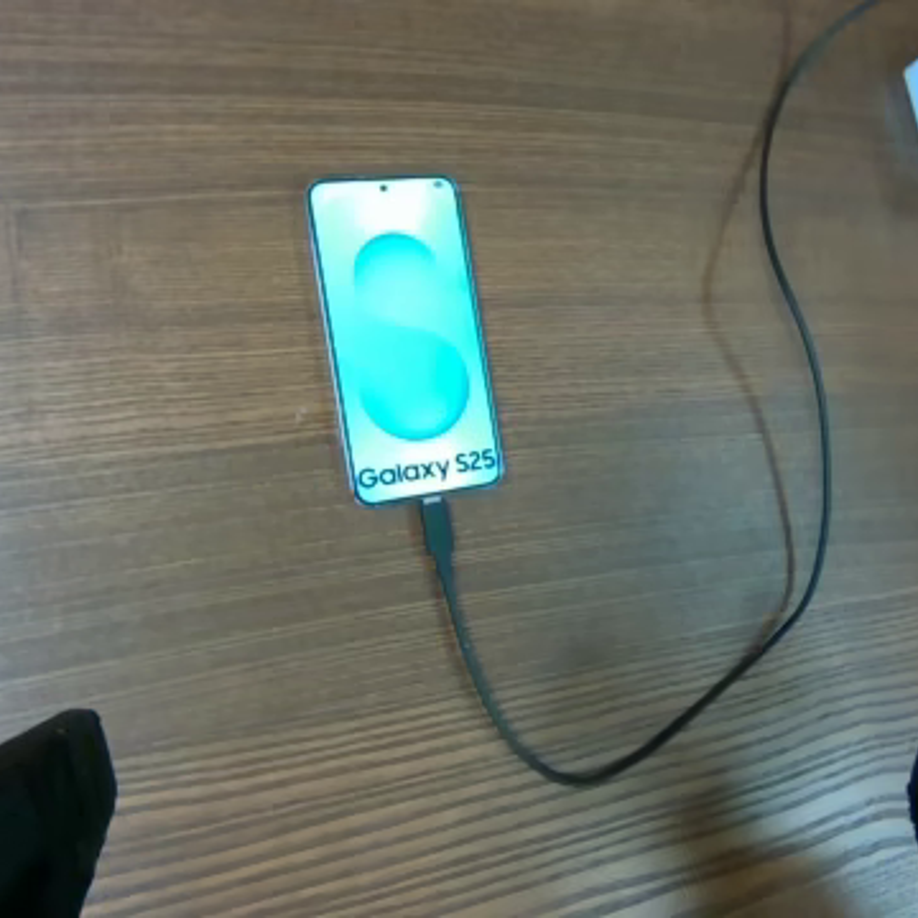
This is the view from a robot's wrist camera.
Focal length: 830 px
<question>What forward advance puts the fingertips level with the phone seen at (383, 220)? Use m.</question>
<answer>That'd be 0.312 m.</answer>
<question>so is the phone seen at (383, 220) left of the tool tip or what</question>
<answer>Yes</answer>
